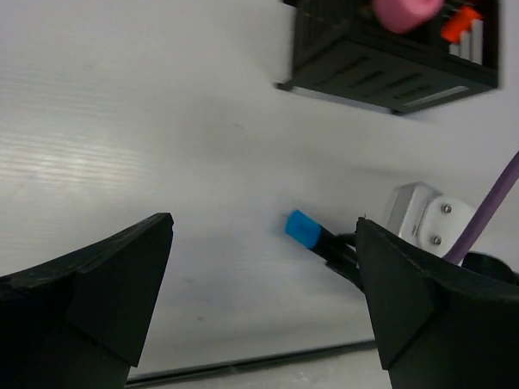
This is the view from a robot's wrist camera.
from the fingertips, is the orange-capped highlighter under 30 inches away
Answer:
yes
